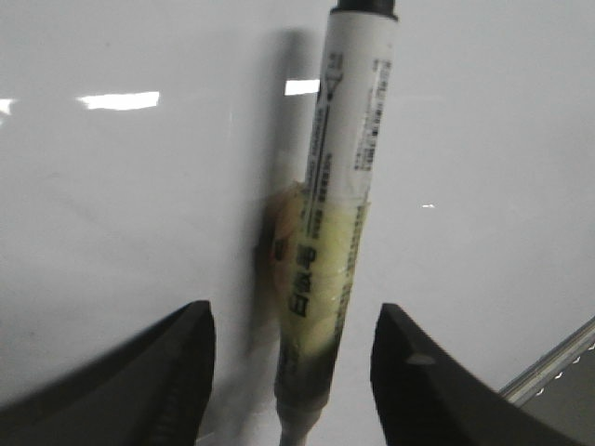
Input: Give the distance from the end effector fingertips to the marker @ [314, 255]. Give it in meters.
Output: 0.02 meters
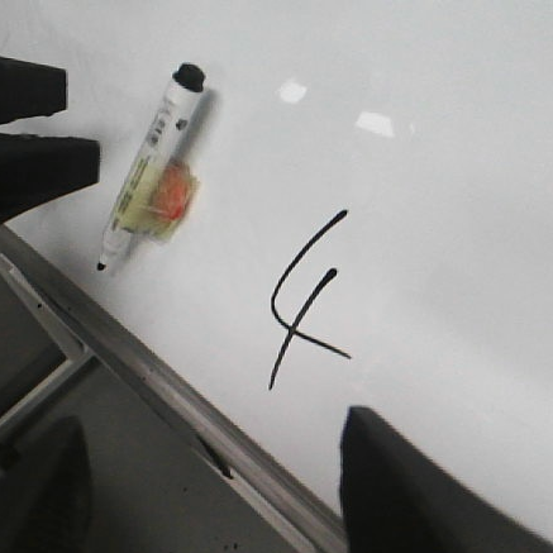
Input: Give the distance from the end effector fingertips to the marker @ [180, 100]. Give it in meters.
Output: 0.22 meters
